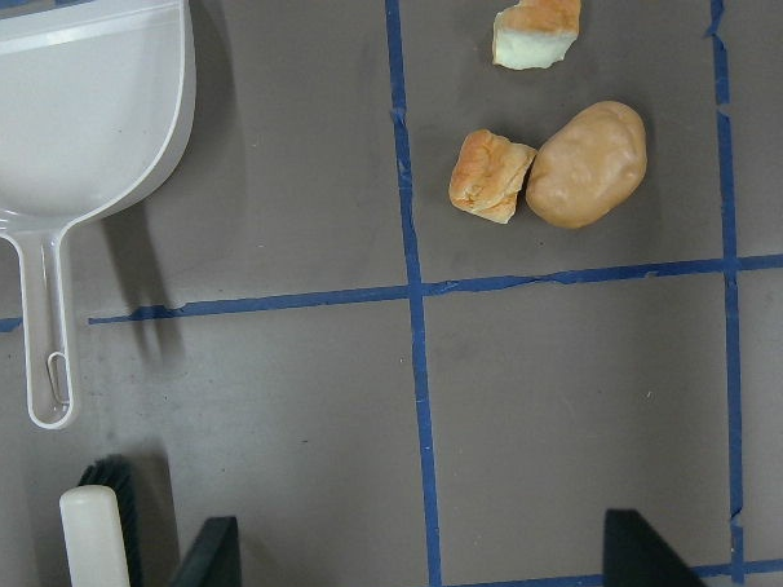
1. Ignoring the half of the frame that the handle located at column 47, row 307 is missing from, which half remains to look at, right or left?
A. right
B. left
B
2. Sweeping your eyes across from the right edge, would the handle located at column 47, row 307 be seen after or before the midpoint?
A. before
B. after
B
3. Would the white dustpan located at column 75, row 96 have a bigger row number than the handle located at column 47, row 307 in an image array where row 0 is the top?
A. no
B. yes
A
